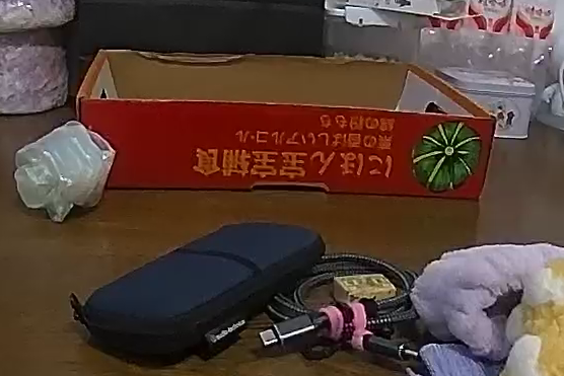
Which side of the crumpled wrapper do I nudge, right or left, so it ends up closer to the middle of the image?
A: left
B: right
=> A
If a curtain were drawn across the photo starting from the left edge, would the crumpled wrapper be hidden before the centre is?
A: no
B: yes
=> B
